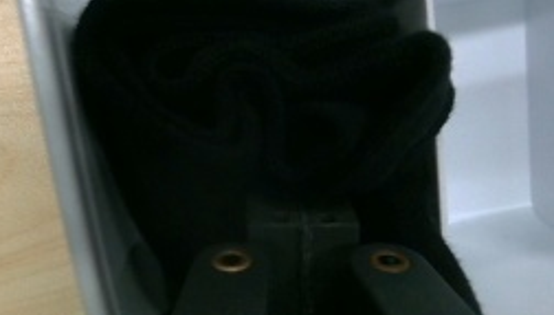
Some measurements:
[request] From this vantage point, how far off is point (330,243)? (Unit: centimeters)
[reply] 8.1 cm
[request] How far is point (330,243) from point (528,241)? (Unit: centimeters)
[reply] 9.5 cm
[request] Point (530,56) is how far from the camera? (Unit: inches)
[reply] 5.9 in
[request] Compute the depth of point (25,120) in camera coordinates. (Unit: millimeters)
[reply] 126 mm
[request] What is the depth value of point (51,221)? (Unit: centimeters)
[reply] 13.3 cm
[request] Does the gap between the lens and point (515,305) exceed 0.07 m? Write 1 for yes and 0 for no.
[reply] 1
